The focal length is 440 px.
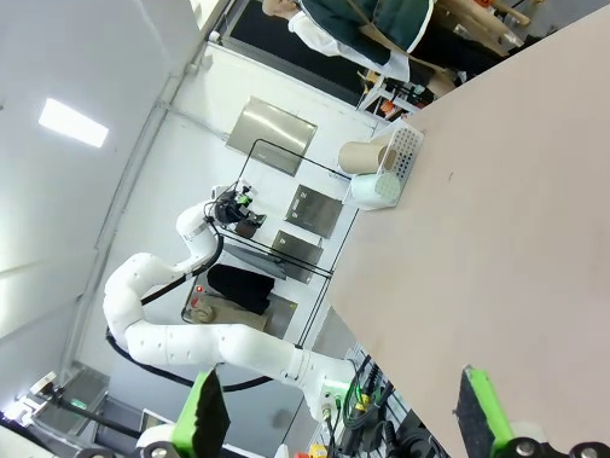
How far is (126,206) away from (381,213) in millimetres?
3914

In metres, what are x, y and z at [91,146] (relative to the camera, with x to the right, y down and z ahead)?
(-1.654, -0.644, 3.086)

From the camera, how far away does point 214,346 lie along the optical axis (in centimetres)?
102.8

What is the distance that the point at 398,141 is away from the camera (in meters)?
0.990

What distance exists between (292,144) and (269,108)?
463mm

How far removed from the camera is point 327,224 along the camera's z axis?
4509mm

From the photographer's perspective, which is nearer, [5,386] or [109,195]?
[5,386]

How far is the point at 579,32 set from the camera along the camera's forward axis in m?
0.484

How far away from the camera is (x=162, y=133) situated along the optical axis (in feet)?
14.519

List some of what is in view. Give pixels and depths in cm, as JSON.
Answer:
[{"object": "basket", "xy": [406, 149], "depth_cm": 100.2}]

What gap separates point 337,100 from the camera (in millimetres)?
4591

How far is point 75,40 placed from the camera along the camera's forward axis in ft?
7.075

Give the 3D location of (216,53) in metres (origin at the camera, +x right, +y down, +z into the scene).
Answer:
(-0.972, -1.897, 4.452)

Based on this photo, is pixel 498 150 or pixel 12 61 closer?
pixel 498 150

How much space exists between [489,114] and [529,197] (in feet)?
0.859

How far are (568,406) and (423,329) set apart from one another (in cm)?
32.4

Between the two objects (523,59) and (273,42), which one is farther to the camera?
(273,42)

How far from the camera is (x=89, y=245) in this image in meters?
3.915
